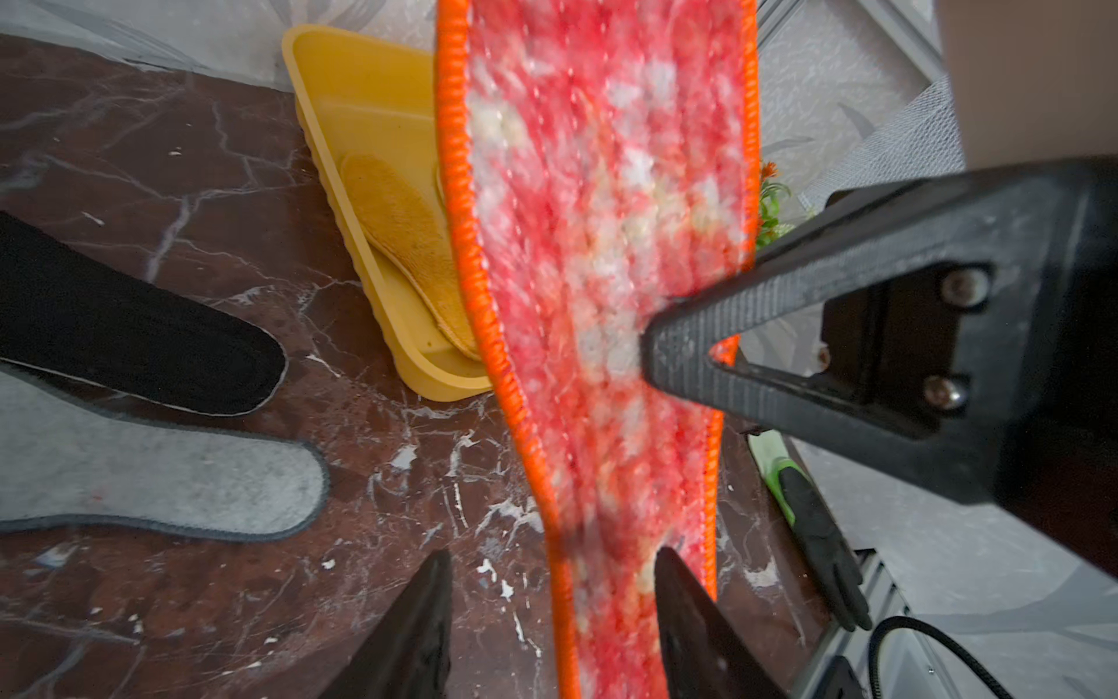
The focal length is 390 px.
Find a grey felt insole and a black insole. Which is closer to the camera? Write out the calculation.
Grey felt insole: pixel (91, 467), depth ≈ 21.2 cm
Black insole: pixel (91, 326), depth ≈ 23.5 cm
Comparison: 21.2 < 23.5
Closer: grey felt insole
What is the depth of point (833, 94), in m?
0.570
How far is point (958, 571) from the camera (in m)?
0.534
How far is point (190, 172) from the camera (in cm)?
31.3
